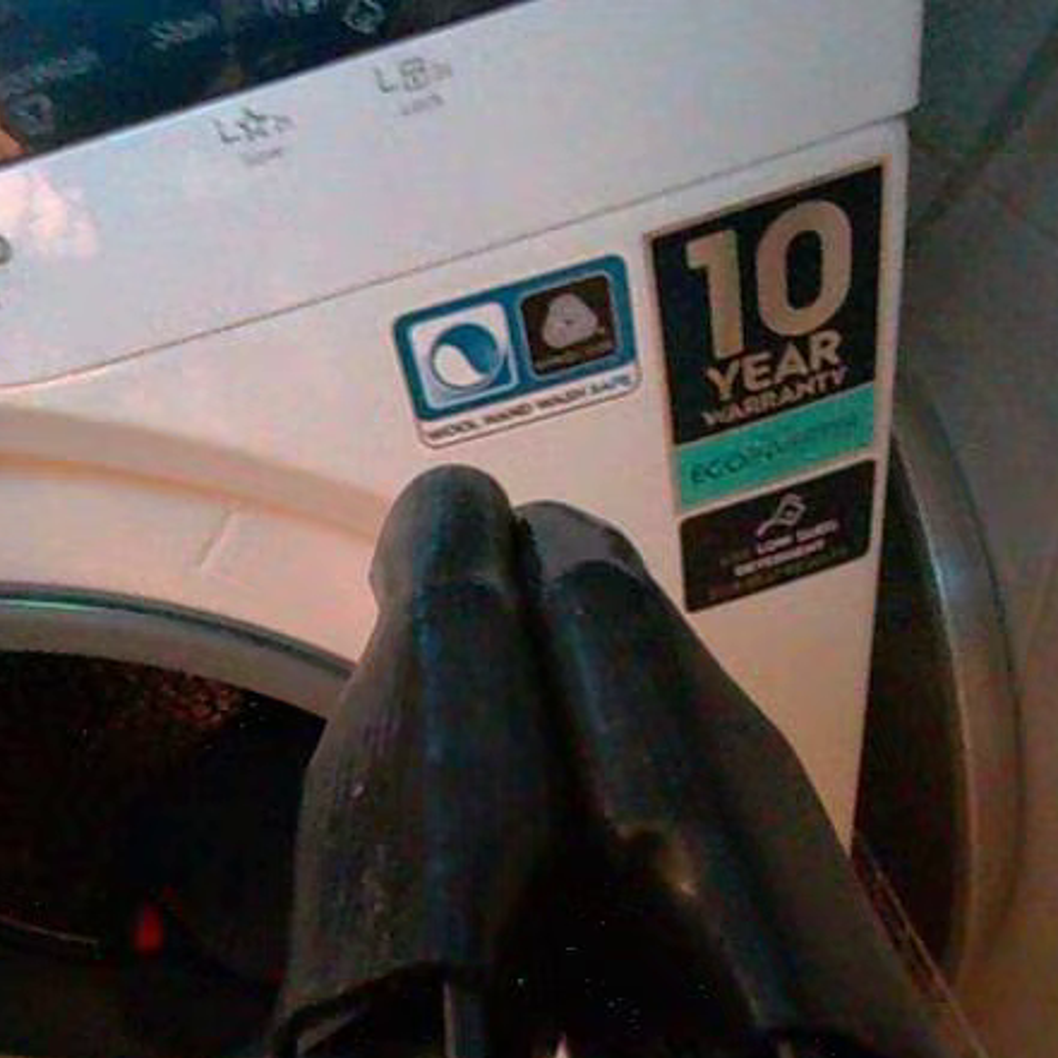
[request] The warranty sticker is how far from the camera? Answer in a sentence.
[reply] From the viewpoint of this photo, the warranty sticker is 8.1 inches away.
[request] Find the true width of the warranty sticker. Answer in a sentence.
[reply] To fit around the warranty sticker, the fingers should spread 1.9 inches.
